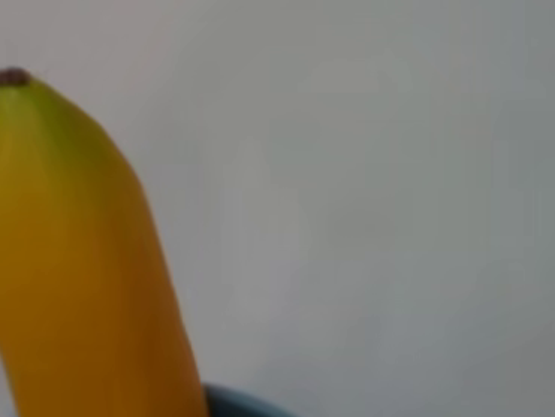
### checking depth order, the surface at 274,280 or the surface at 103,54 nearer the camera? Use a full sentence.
For the surface at 274,280 versus the surface at 103,54, closer to the camera is the surface at 274,280.

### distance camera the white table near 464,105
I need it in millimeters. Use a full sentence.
The z-distance from the camera to the white table near 464,105 is 305 millimetres.

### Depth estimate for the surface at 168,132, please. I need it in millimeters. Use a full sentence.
The surface at 168,132 appears at a camera distance of 330 millimetres.

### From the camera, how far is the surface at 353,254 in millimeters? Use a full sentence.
Relative to the camera, the surface at 353,254 sits at a depth of 280 millimetres.

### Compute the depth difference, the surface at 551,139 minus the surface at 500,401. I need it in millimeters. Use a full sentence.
The difference in camera distance, the surface at 551,139 minus the surface at 500,401, is 45 millimetres.

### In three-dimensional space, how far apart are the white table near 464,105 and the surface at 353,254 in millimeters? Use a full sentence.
distance from the white table near 464,105 to the surface at 353,254 is roughly 68 millimetres

